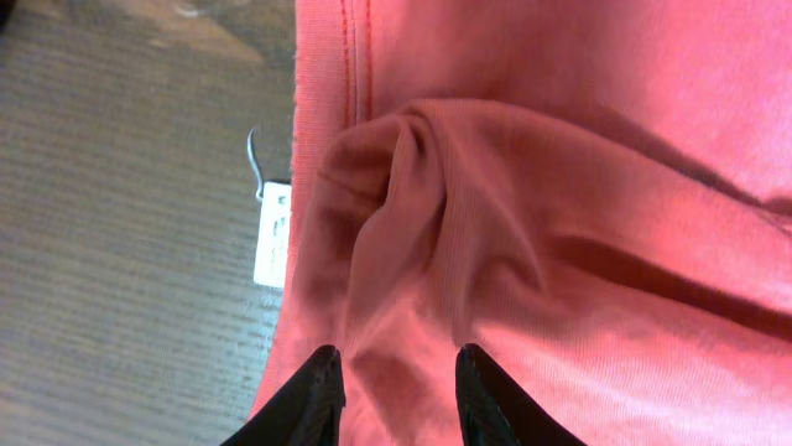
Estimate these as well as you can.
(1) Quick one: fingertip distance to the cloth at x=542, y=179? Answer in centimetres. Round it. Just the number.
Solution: 6
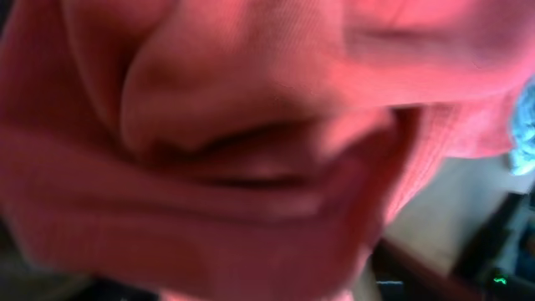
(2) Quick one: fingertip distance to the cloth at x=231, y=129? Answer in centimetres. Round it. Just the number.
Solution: 4
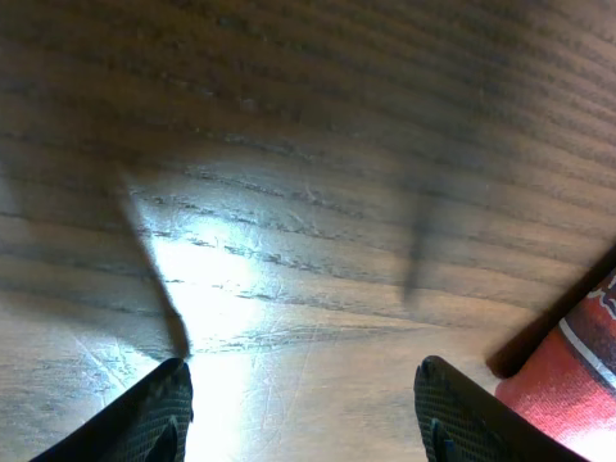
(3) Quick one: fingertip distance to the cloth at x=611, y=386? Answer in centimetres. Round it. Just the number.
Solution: 9
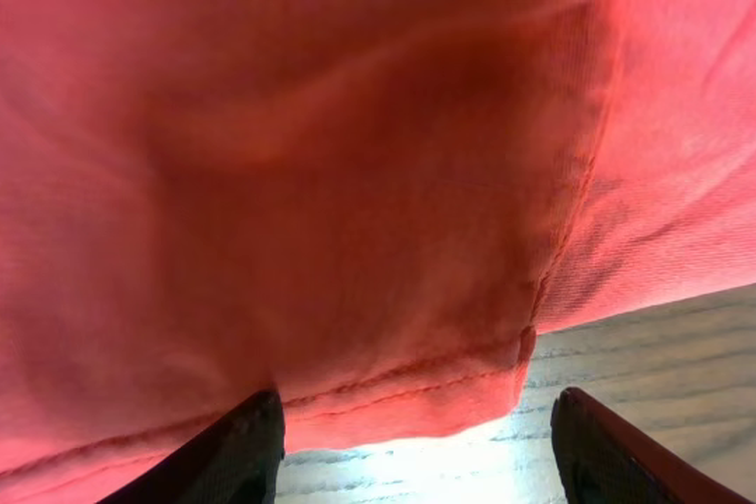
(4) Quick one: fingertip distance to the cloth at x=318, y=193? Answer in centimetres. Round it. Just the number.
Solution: 5
